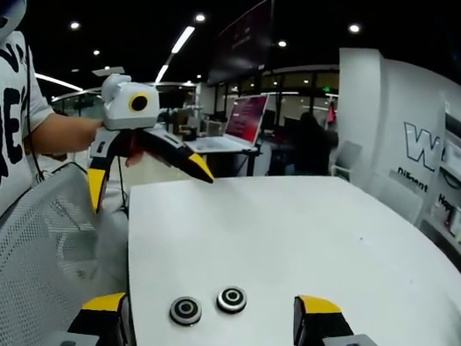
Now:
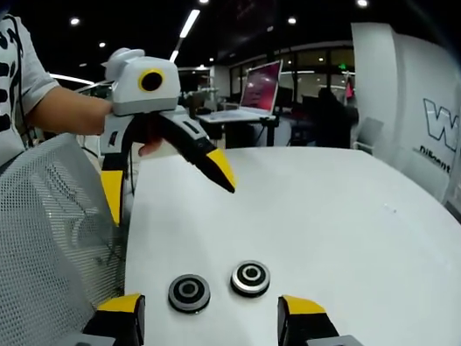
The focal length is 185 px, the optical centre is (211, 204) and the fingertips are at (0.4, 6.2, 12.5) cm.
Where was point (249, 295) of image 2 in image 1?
[231, 312]
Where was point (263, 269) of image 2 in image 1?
[241, 292]
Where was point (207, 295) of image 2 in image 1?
[200, 312]
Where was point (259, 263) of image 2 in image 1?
[238, 288]
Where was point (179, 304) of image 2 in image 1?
[178, 318]
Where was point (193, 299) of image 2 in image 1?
[189, 315]
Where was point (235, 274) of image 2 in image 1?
[220, 296]
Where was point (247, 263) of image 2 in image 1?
[229, 288]
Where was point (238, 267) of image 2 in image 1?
[222, 291]
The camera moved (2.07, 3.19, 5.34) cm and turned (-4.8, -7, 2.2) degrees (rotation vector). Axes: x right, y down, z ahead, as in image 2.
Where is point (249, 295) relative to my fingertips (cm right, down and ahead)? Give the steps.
Match in image 1: (231, 312)
Lens distortion: too large to triangulate
Depth: about 17.3 cm
Right of the camera: about 3.9 cm
Down from the camera: about 9.4 cm
Offset = (right, down, depth) - fingertips = (3.9, 9.4, 17.3) - (0.4, 6.2, 12.5) = (3.5, 3.2, 4.8) cm
Would closing now pinch that exact spot? no
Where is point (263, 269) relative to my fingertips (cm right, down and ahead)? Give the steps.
Match in image 1: (241, 292)
Lens distortion: small
Corrected for the turn = (241, 292) rotated by (4.8, 7, -2.2) degrees = (266, 274)
Shift in y = 274 - 269 = 5 px, too small to triangulate
Depth: about 18.8 cm
Right of the camera: about 5.7 cm
Down from the camera: about 7.1 cm
Offset = (right, down, depth) - fingertips = (5.7, 7.1, 18.8) - (0.4, 6.2, 12.5) = (5.3, 0.9, 6.3) cm
Would closing now pinch that exact spot? no
